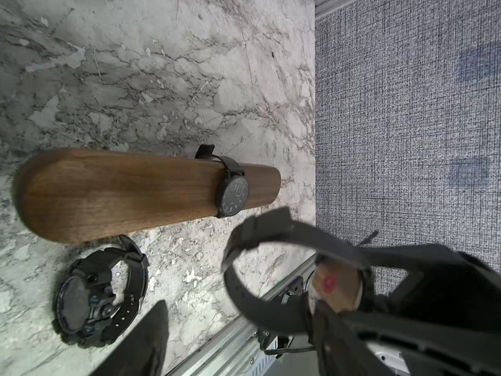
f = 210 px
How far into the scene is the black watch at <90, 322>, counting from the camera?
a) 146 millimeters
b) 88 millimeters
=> a) 146 millimeters
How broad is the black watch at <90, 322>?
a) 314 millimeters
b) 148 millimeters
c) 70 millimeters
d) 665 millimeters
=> c) 70 millimeters
